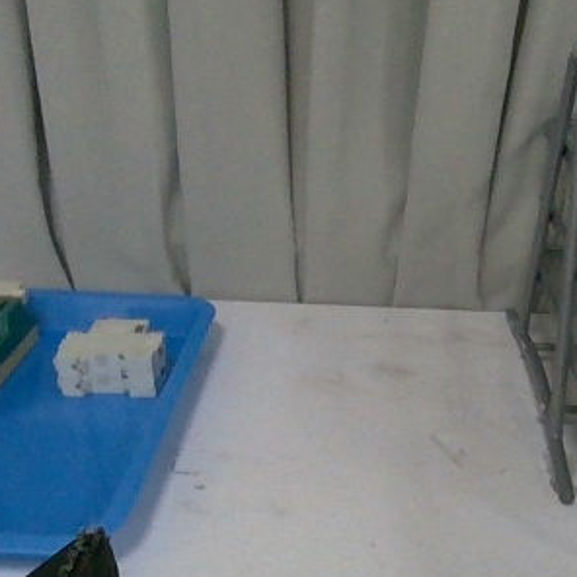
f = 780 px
> If this photo were flipped top to bottom, which half would the white blocky component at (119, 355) appear in, right or left?
Options: left | right
left
> Which side of the white blocky component would you tap to send it toward the middle of the picture, right or left?
Options: right | left
left
